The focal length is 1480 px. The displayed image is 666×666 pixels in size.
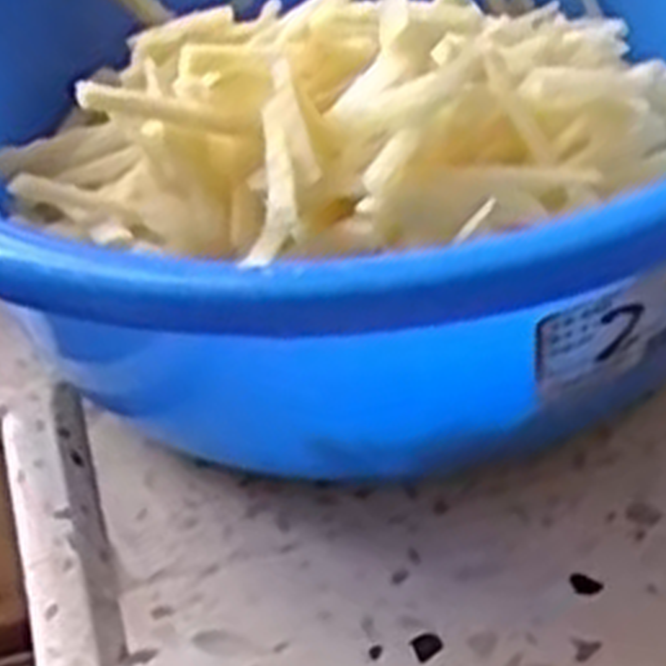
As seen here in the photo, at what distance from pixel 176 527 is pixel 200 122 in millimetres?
76

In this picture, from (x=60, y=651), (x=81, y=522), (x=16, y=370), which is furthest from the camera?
(x=16, y=370)

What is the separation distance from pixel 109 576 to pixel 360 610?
1.81 inches

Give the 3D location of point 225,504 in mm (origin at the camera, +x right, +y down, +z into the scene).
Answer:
(-20, 32, 276)

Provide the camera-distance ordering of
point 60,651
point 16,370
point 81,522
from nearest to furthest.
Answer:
point 60,651 → point 81,522 → point 16,370

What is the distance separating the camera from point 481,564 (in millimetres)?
255

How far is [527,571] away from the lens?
25.2 cm

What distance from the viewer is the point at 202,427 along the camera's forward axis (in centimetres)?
27.6

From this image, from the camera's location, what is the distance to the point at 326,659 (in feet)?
0.792

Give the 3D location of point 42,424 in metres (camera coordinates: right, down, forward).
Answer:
(-0.057, 0.018, 0.293)

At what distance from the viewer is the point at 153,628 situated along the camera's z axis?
9.93 inches

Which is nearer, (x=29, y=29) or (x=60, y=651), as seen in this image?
(x=60, y=651)

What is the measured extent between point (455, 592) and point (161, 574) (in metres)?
0.053

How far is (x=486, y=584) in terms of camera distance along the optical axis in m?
0.251

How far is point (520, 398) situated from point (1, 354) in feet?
0.413

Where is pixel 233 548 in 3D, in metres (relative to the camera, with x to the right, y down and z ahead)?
(-0.018, 0.039, 0.266)

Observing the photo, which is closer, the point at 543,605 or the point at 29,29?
the point at 543,605

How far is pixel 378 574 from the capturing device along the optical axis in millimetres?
254

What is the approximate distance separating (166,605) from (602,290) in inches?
3.66

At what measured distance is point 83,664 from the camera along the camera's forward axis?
0.795ft

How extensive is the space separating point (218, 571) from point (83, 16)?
0.153 meters

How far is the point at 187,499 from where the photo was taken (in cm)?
27.9
